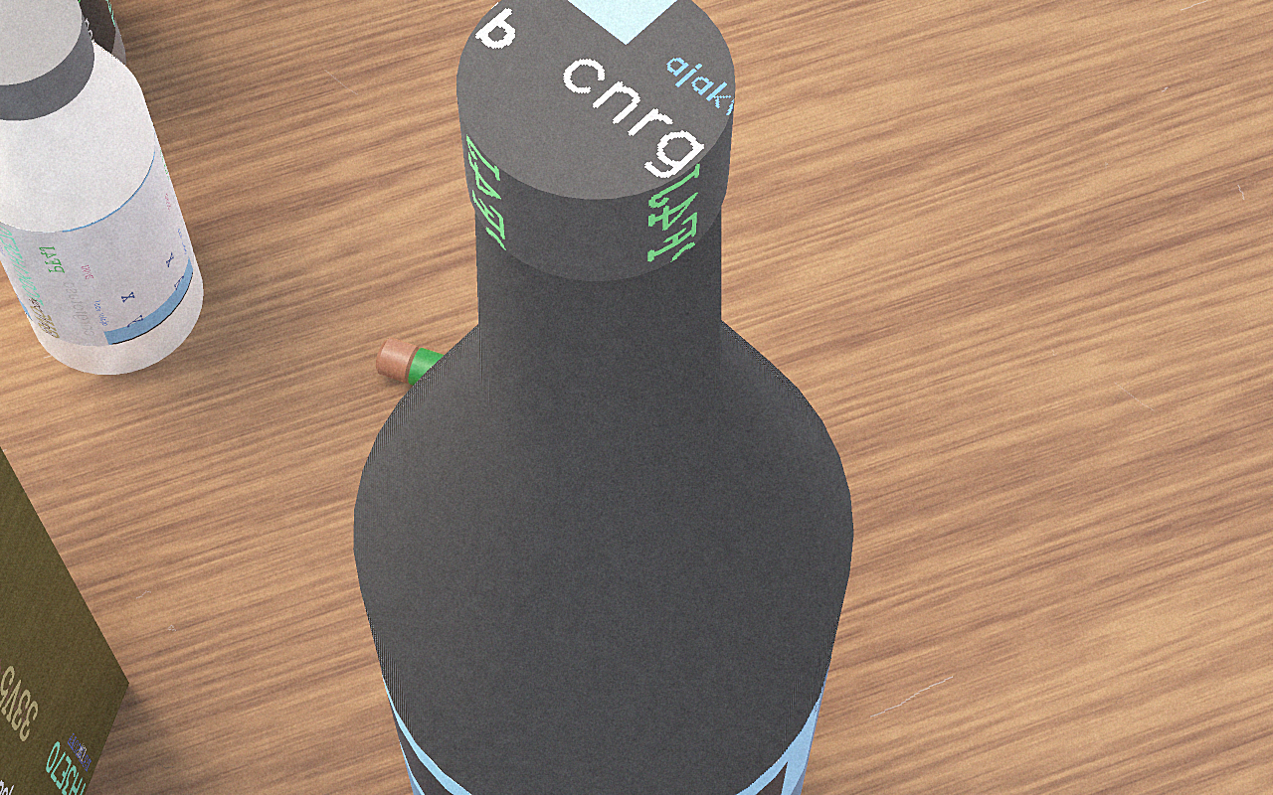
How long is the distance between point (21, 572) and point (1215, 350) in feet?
0.976

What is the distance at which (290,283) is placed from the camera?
0.583 meters

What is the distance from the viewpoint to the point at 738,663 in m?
0.327

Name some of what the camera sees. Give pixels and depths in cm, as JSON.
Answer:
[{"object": "bottle", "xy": [602, 448], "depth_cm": 29.1}]

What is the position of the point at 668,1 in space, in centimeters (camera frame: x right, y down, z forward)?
(0.4, -4.3, 25.2)

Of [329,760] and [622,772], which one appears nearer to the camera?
[622,772]

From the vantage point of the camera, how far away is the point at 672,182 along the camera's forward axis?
0.794 ft

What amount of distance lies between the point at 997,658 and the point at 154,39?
0.277 m

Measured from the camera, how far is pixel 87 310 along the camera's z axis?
54.2 cm

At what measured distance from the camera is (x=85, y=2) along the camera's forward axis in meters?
0.571

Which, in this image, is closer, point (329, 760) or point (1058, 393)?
point (329, 760)

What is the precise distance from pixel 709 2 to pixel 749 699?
0.328 m

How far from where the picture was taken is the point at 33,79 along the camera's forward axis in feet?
1.552

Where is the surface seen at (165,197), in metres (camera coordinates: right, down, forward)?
(-0.109, -0.046, 0.533)

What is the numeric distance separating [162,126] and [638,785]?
1.041 feet

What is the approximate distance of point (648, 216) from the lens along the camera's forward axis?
0.805 feet

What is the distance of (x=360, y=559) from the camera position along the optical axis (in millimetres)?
344

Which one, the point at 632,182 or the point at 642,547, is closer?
the point at 632,182
